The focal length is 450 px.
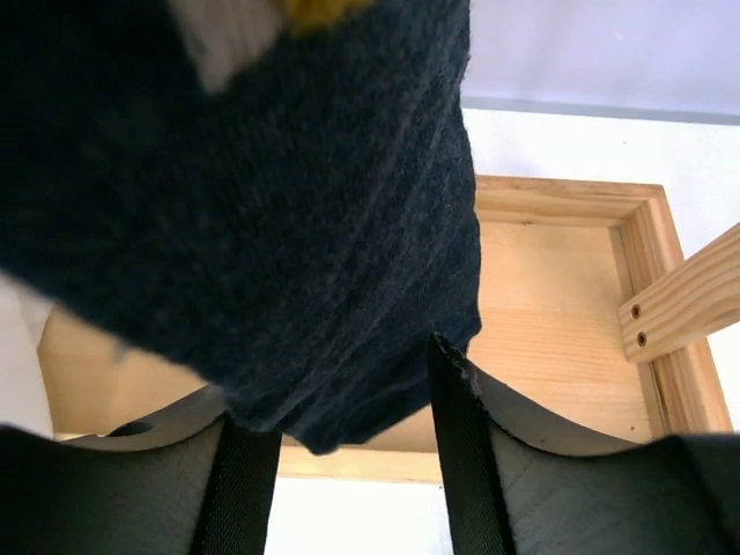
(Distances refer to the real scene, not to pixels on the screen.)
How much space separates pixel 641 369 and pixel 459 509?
31.6cm

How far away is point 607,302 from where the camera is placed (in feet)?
1.241

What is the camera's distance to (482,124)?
472 mm

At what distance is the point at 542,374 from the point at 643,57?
0.347 m

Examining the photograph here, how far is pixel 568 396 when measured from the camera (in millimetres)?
342

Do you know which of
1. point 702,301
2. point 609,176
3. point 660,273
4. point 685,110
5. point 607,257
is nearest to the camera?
point 702,301

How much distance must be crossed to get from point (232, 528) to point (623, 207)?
0.403 metres

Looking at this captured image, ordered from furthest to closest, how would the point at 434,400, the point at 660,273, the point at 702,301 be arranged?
the point at 660,273, the point at 702,301, the point at 434,400

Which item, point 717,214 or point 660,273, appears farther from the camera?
point 717,214

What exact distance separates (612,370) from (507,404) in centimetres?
31.1

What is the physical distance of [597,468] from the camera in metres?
0.043

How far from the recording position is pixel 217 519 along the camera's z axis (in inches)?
2.95

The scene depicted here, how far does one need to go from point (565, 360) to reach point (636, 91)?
0.330 m

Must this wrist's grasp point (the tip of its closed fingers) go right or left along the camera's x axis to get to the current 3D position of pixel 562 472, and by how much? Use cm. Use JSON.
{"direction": "right", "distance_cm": 2.5}

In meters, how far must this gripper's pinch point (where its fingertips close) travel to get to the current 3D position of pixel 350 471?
0.157

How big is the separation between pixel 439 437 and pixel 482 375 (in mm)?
30

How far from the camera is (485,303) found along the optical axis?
14.76 inches

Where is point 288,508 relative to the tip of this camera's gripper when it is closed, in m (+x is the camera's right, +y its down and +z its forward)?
(-0.052, 0.134, 0.158)

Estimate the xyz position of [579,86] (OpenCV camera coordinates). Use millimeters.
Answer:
(228, -212, 487)

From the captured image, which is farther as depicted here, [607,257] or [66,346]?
[607,257]

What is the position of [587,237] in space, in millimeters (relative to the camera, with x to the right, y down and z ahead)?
(196, -39, 405)

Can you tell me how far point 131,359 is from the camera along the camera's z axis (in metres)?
0.345

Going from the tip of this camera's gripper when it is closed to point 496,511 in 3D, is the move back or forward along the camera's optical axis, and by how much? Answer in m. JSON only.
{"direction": "back", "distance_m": 0.075}

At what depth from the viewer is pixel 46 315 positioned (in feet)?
1.166

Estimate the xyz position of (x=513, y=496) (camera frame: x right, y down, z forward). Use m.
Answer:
(0.021, 0.031, 0.065)

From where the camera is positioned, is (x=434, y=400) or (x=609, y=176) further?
(x=609, y=176)

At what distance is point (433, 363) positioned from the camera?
141 mm
